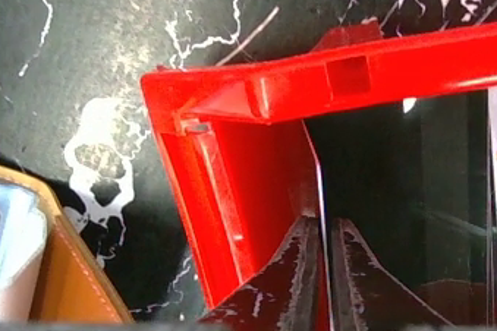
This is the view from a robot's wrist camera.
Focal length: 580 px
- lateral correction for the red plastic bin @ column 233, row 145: left
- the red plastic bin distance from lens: 14 centimeters
